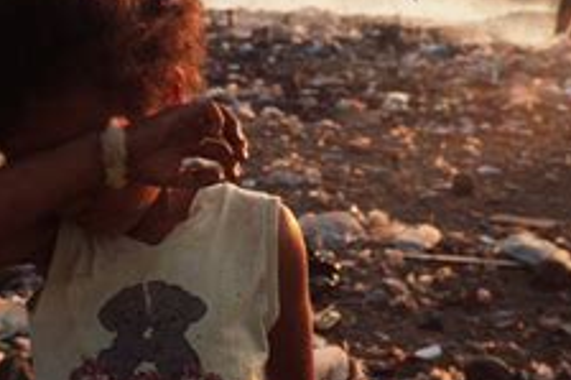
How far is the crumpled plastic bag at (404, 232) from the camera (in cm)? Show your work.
Edges: (364, 221), (441, 242)
Actual size ≈ 40.5 cm
Size in the image = √((441 − 364)² + (242 − 221)²) = 80 px
Focal length ≈ 930 px
Distance from the camera = focal length × actual size ÷ size in the image = 930 × 40.5 ÷ 80 = 470.8 cm
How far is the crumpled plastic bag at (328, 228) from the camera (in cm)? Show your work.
Edges: (304, 234), (364, 227)
Actual size ≈ 29.7 cm
Size in the image = √((364 − 304)² + (234 − 227)²) = 60 px
Distance from the camera = focal length × actual size ÷ size in the image = 930 × 29.7 ÷ 60 = 460.4 cm
